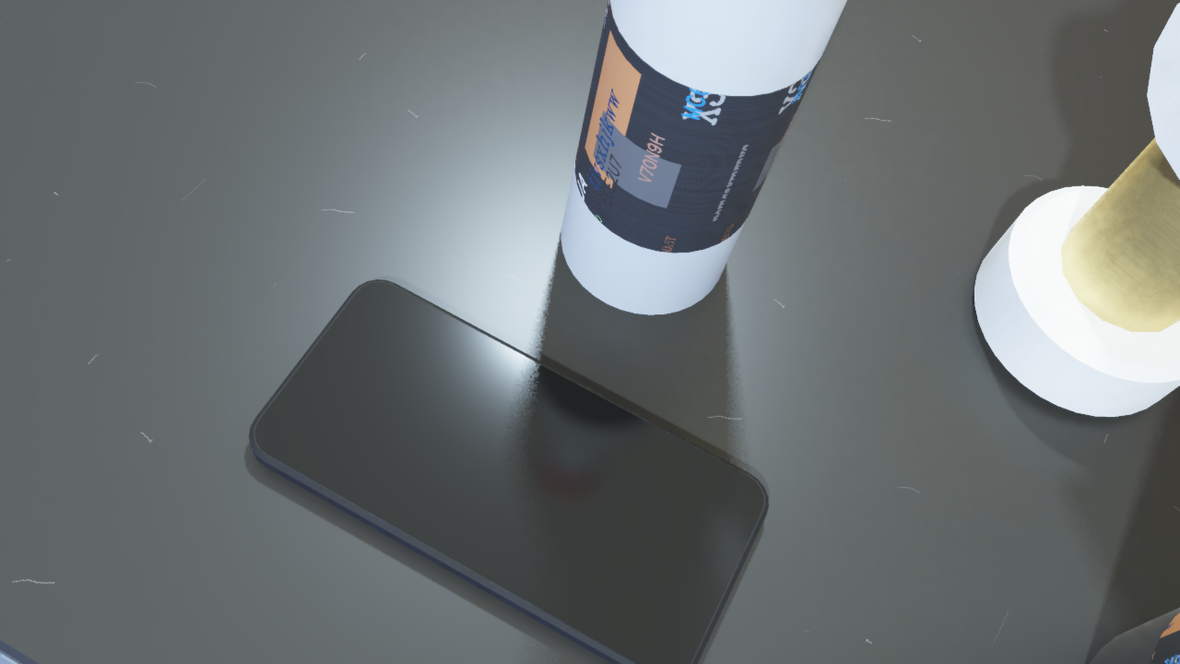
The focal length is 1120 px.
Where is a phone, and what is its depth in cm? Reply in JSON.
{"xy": [513, 477], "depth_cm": 34.4}
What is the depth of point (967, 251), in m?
0.42
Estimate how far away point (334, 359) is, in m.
0.35
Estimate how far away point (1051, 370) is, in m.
0.38
